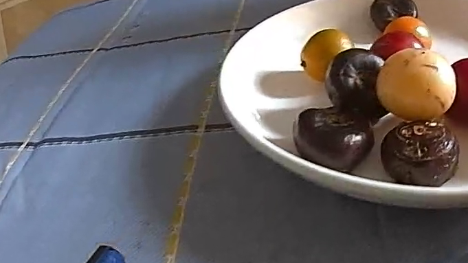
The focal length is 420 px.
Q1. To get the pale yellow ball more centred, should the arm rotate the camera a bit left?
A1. no

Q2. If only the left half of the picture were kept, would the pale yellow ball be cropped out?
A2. yes

